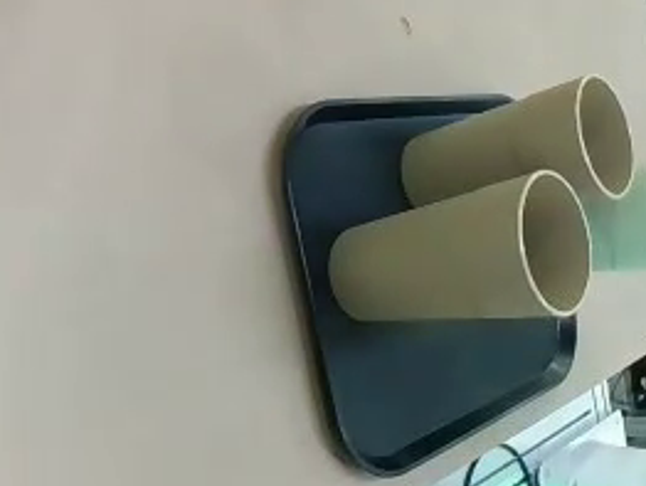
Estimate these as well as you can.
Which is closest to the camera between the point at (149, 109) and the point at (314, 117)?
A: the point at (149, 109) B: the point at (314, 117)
A: the point at (149, 109)
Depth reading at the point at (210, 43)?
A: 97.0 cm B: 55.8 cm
B: 55.8 cm
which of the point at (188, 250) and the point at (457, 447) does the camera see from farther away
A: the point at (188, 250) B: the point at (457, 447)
B: the point at (457, 447)
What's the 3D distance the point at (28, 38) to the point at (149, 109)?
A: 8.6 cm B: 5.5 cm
A: 8.6 cm
